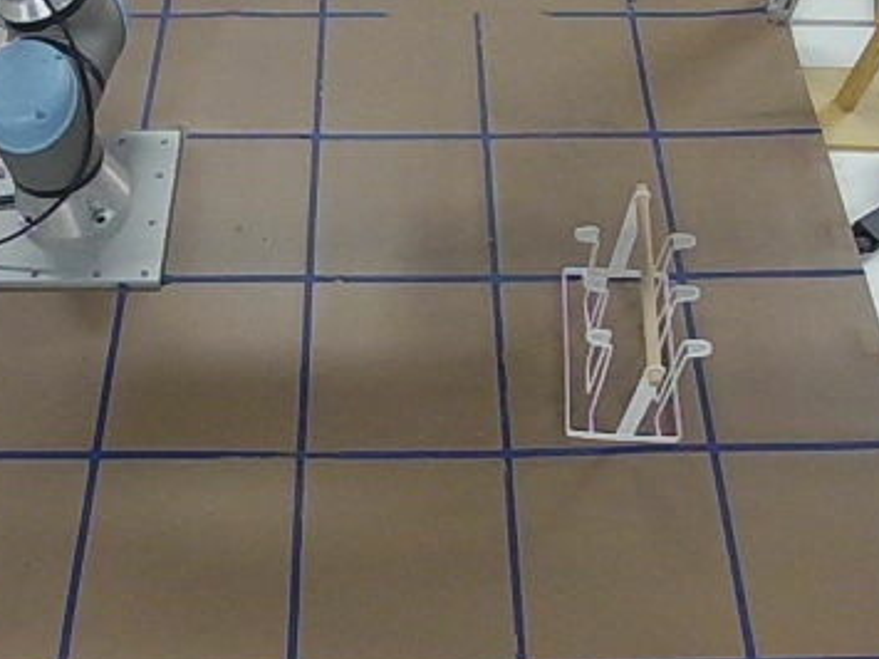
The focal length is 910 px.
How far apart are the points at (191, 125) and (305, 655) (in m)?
0.747
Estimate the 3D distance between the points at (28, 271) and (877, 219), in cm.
115.8
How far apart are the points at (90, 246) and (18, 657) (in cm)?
50.7
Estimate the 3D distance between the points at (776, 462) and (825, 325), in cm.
20.2
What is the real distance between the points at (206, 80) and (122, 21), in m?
0.204
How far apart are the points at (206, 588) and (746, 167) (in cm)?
89.6
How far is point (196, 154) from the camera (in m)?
1.281
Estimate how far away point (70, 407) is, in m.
1.092
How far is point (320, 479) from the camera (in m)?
1.047
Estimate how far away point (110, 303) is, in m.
1.163
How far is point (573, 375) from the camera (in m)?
1.102
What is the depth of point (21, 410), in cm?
108.8
